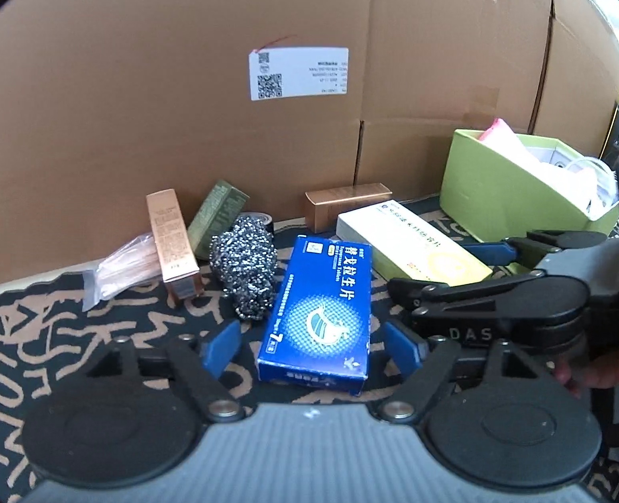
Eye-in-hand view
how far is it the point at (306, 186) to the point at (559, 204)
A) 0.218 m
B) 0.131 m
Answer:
A
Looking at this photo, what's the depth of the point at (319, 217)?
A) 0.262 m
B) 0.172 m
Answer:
A
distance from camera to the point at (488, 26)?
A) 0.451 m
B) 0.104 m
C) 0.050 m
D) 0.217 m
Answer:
D
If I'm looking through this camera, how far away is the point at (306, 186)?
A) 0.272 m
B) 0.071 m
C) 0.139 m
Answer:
A
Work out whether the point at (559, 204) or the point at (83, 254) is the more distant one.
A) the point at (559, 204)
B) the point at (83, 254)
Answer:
B
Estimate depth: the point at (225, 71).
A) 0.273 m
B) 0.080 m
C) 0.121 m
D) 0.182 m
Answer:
D
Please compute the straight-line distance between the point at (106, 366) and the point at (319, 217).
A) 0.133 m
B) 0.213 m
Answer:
B
